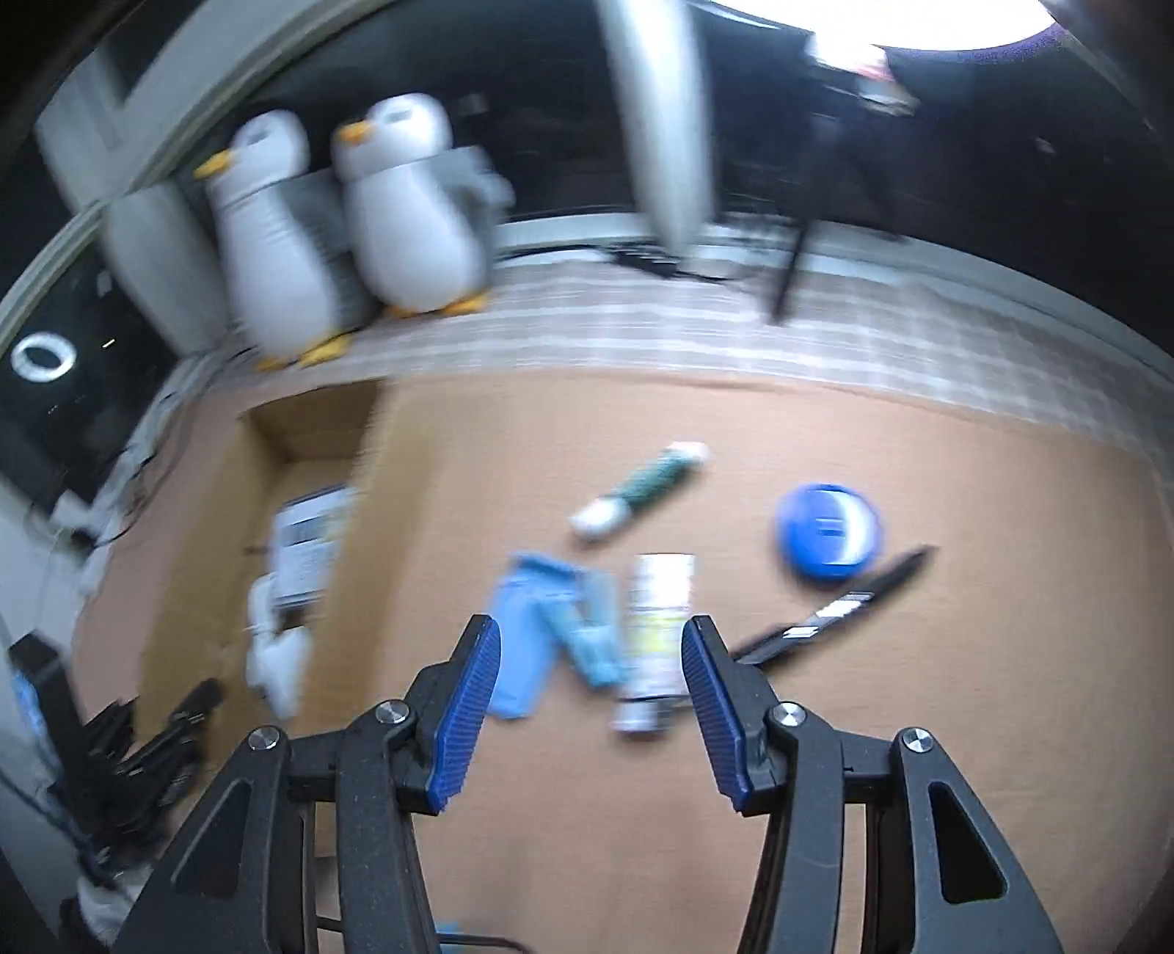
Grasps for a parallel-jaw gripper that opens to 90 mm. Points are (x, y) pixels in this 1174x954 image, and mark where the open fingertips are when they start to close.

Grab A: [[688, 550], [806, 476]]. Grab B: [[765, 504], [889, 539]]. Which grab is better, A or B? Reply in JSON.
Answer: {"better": "B", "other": "slips"}

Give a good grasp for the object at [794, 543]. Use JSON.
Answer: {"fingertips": [[769, 501], [883, 576]]}

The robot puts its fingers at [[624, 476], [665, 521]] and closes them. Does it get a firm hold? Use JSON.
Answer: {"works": true}

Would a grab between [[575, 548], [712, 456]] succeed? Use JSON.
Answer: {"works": true}

